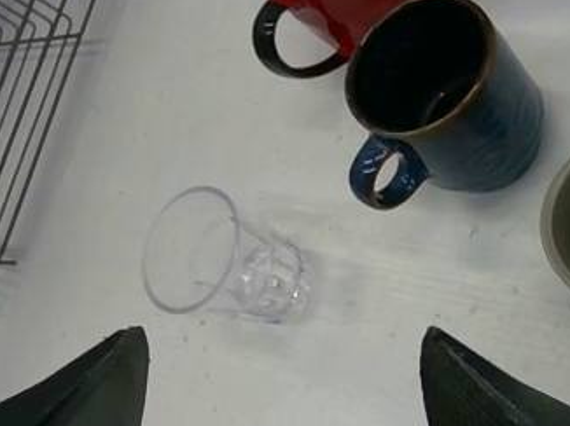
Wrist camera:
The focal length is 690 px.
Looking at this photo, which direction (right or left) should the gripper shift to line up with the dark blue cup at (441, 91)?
Right.
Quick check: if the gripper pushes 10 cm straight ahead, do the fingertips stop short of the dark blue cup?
Yes.
